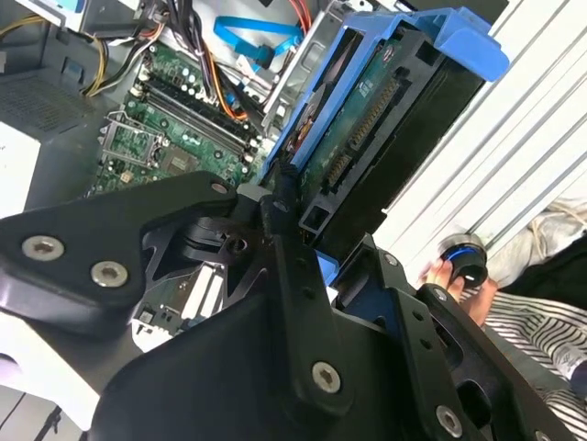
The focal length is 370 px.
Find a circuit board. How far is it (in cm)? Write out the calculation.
Position in the image: (343, 133)
Opposite edges: (302, 205), (393, 59)
Span in the image = √((393 − 302)² + (205 − 59)²) = 172 px
Actual span ≈ 5.4 cm
Depth = focal length × actual span ÷ span in the image = 370 × 5.4 ÷ 172 = 11.6 cm
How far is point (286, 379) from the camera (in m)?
0.060
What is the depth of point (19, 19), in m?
0.343
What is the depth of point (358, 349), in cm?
8.1
